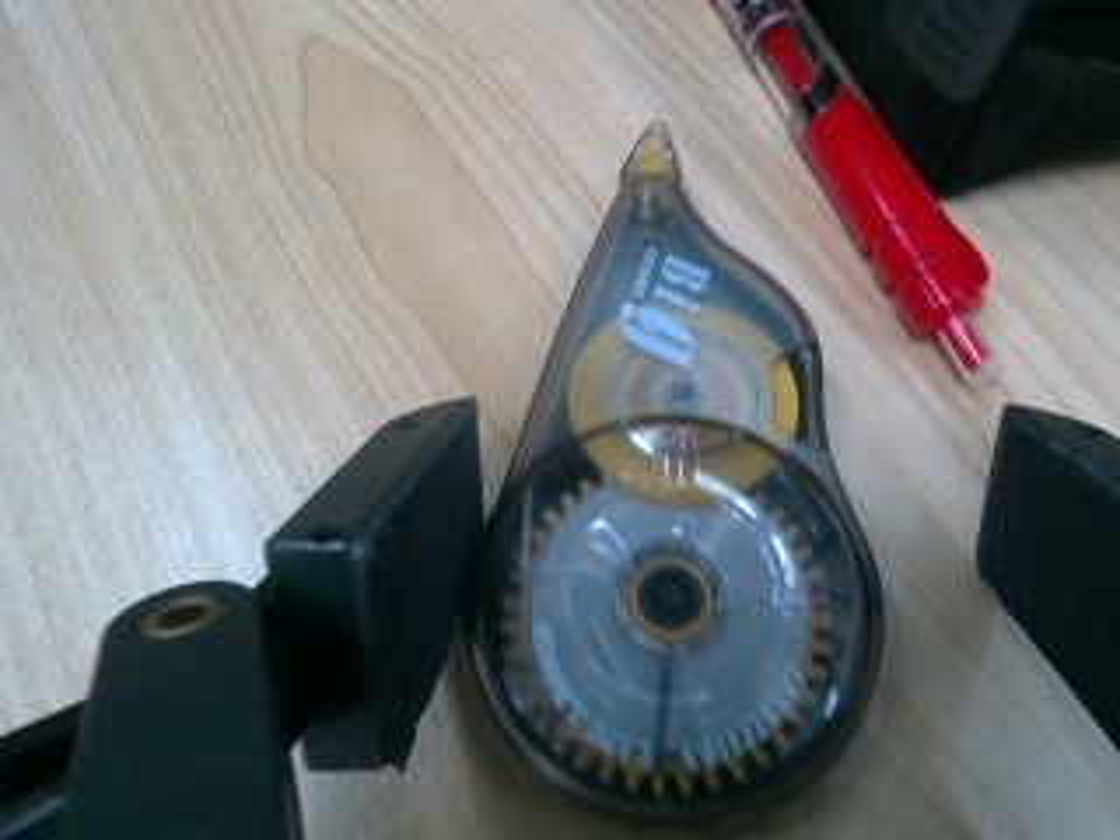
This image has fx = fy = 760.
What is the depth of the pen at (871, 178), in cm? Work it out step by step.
Actual span ≈ 1.4 cm
Opposite edges: (834, 202), (905, 158)
Span in the image = √((905 - 834)² + (202 - 158)²) = 84 px
Distance = focal length × actual span / span in the image = 760 × 1.4 / 84 = 12.7 cm
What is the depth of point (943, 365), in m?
0.121
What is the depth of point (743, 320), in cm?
9.5
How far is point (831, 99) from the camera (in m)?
0.134
